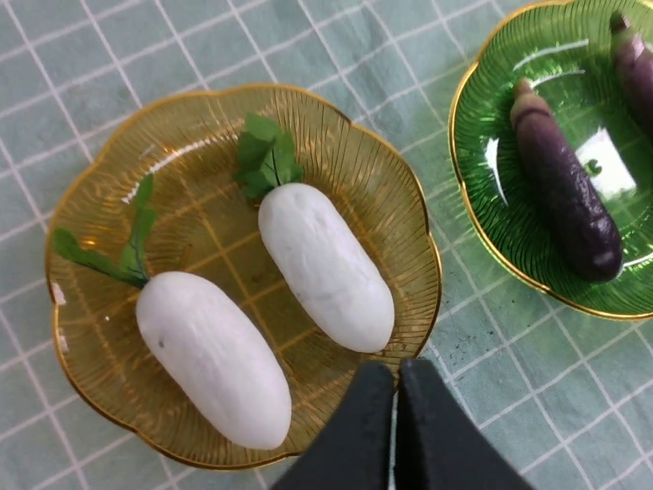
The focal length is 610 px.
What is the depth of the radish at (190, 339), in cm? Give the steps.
Physical size ≈ 15.2 cm
Opposite edges: (126, 246), (265, 449)
Apparent size = √((265 - 126)² + (449 - 246)²) = 246 px
Depth = focal length × physical size / apparent size = 610 × 15.2 / 246 = 37.7 cm
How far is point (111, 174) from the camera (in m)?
0.399
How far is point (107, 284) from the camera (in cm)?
40.7
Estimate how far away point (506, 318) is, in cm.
44.4
